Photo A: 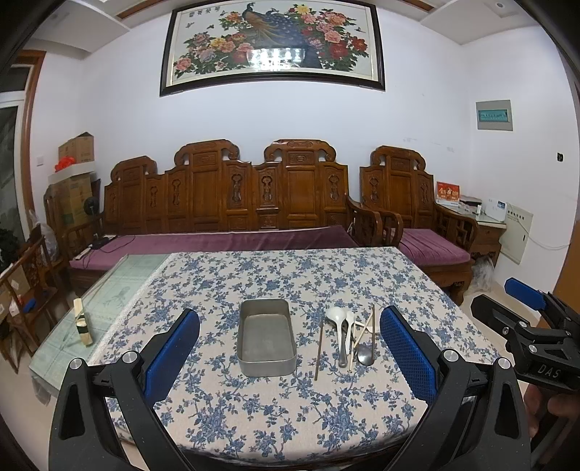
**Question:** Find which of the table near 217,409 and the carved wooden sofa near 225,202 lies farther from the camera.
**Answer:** The carved wooden sofa is further.

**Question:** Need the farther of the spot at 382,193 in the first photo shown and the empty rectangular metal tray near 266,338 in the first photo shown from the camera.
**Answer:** The spot at 382,193 in the first photo shown, it's more distant.

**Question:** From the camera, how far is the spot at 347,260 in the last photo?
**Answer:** Close to 0.91 m.

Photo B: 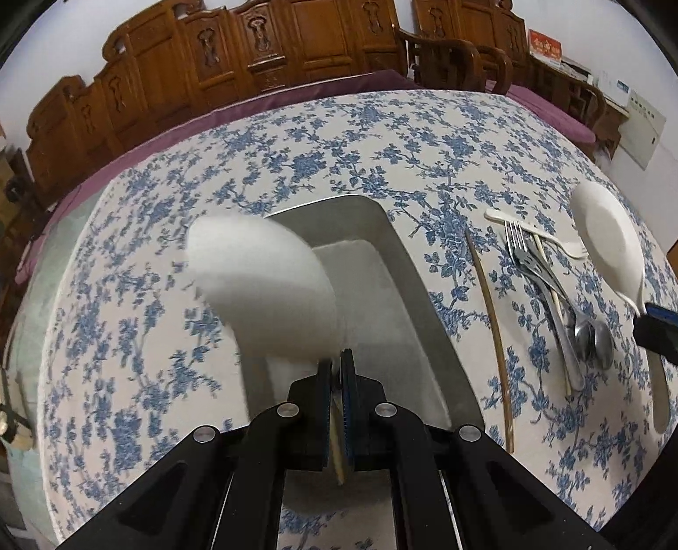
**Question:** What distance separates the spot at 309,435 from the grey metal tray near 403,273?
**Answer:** roughly 0.15 m

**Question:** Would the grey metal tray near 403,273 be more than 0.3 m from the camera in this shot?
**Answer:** no

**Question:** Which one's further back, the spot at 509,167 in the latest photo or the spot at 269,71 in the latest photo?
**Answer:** The spot at 269,71 in the latest photo is more distant.

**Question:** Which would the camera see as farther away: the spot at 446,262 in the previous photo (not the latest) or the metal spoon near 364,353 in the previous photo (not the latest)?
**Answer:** The more distant is the spot at 446,262 in the previous photo (not the latest).

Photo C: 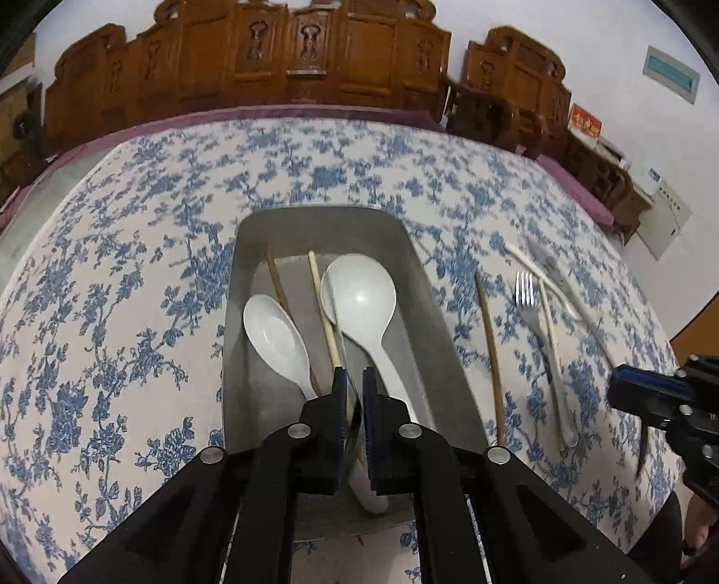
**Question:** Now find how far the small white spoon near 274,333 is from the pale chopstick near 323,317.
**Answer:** It comes to 0.04 m.

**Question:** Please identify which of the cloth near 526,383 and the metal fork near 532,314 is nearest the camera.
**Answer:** The cloth is closer to the camera.

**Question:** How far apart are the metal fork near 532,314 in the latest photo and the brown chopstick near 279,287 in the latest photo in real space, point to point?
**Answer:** Around 0.24 m.

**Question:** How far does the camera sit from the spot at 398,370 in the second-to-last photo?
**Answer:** The spot at 398,370 in the second-to-last photo sits about 0.19 m away.

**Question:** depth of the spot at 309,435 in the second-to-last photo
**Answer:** Close to 0.07 m.

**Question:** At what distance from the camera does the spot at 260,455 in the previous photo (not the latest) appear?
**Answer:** It's 0.06 m away.

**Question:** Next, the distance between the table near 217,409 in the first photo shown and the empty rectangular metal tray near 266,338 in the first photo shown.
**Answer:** Estimated: 0.22 m.

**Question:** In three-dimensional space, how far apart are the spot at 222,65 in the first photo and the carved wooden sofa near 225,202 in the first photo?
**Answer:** About 1.13 m.

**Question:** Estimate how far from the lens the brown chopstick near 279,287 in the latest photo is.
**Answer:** Around 0.22 m.

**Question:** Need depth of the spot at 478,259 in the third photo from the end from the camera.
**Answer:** 1.36 m from the camera.

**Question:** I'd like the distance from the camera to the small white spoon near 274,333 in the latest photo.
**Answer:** 0.18 m.

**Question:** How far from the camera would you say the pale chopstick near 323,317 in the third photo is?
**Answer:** Roughly 0.20 m.

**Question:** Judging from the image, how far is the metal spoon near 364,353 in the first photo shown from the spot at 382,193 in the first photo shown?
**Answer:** About 1.44 m.

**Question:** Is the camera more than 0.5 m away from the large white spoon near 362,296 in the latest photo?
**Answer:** no

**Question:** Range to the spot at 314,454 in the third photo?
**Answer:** I'd say 0.07 m.

